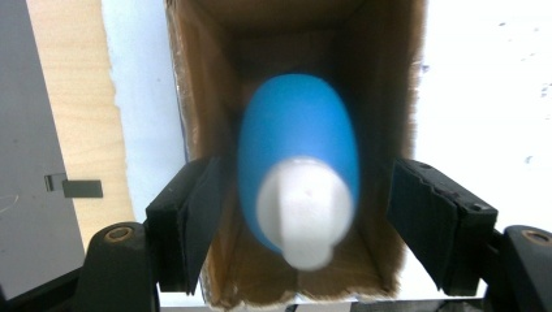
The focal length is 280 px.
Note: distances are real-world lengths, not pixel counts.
[request] what is distance between the spot at (67, 207) and the spot at (234, 64)
Tell me briefly.
[reply] The distance is about 112 centimetres.
[request] Quick sanity check: the spot at (67, 207) more than 200 centimetres out from the camera?
[reply] No
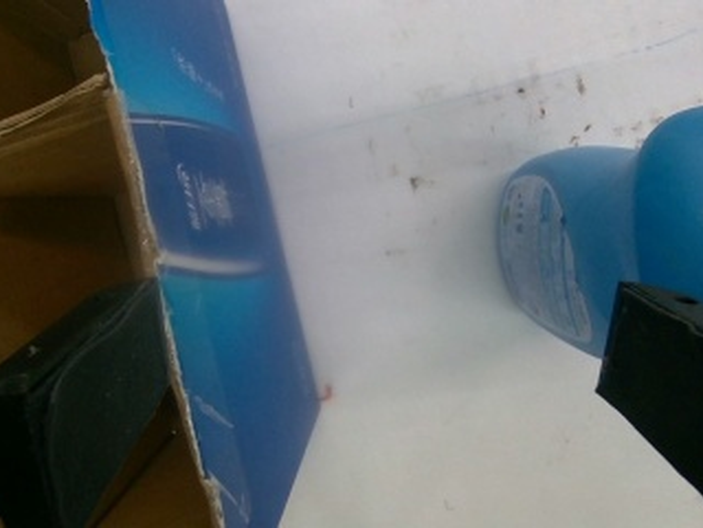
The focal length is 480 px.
[request] what is distance between the spot at (607, 267) and the spot at (664, 157)
Tell me briefly.
[reply] The distance is about 3 centimetres.
[request] Quick sanity check: the spot at (574, 504) more than 70 centimetres out from the camera?
[reply] No
